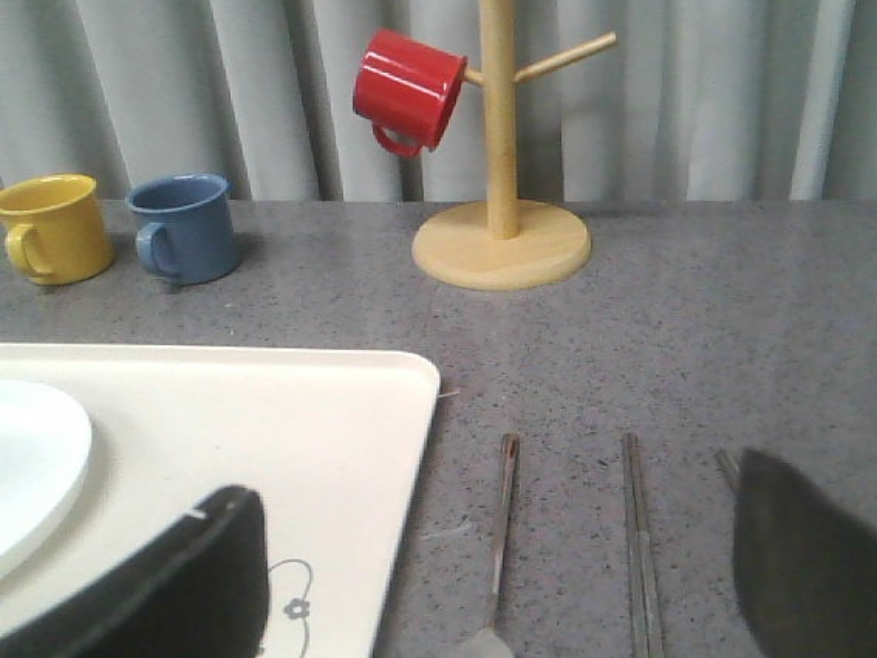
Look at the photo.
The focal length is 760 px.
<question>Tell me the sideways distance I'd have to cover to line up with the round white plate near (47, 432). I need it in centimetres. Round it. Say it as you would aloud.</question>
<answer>twenty-six centimetres left</answer>
